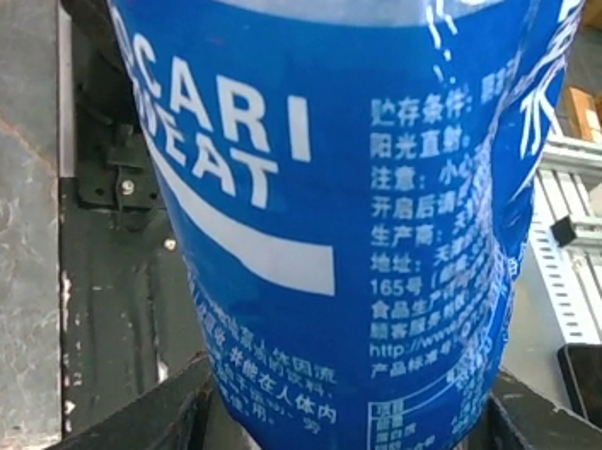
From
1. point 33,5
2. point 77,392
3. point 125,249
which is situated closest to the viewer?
point 77,392

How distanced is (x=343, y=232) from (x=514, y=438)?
0.136 feet

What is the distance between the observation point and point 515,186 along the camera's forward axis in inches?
2.87

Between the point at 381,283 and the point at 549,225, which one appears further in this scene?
the point at 549,225

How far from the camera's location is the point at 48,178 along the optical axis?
0.51 meters

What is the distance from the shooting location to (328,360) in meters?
0.07

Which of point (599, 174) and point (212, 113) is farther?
point (599, 174)

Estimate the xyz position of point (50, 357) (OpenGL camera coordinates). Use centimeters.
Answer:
(-16.1, -8.5, -44.1)

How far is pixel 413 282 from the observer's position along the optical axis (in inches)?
2.57

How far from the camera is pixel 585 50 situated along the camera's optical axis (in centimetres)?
276.2

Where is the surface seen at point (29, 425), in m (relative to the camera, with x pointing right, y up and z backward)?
(-0.165, -0.122, -0.415)

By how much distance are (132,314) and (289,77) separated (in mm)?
445

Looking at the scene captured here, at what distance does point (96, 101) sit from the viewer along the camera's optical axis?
523mm

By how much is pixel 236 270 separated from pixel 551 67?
0.04 m

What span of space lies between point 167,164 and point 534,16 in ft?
0.12

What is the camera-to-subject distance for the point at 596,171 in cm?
80.0

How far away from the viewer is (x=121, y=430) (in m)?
0.09

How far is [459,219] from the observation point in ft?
0.20

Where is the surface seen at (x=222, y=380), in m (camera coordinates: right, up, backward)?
(-0.010, -0.021, -0.090)

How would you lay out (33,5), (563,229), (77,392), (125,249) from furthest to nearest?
(563,229)
(33,5)
(125,249)
(77,392)

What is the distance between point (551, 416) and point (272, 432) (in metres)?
0.04

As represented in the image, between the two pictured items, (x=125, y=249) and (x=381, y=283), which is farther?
(x=125, y=249)

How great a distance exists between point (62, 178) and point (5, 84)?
9.0 centimetres
